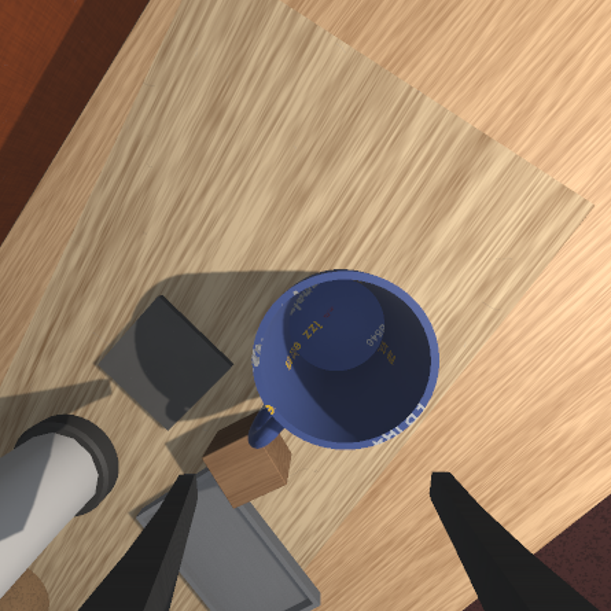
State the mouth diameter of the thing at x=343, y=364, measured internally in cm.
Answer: 8.3 cm
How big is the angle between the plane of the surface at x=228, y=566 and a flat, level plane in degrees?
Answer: 0°
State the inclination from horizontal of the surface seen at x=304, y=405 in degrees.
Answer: 89°
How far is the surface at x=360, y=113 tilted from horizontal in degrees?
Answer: 0°
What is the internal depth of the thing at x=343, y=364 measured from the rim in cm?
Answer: 10.9 cm
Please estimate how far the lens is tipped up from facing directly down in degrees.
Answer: 8°
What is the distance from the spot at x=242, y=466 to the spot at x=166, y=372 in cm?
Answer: 9.7 cm
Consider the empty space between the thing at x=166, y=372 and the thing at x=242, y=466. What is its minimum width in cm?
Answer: 3.0 cm
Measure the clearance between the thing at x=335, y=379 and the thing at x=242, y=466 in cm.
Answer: 0.7 cm
